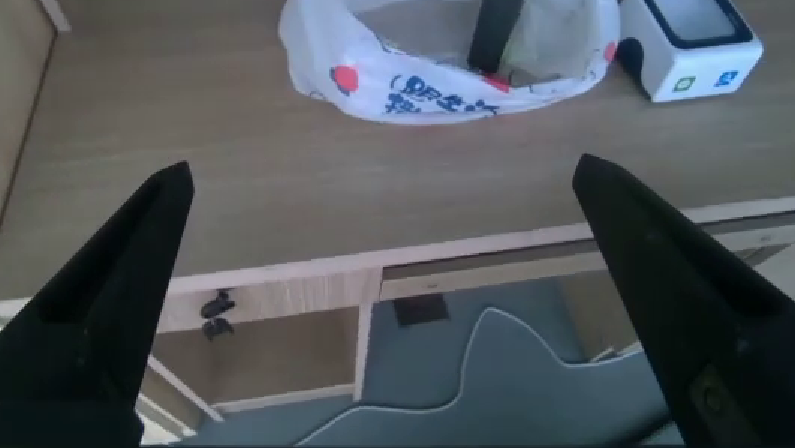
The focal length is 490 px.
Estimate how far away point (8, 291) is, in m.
0.38
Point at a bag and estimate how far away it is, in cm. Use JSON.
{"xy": [381, 12], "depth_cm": 53.2}
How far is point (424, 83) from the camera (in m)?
0.40
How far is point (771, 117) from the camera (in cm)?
48.6
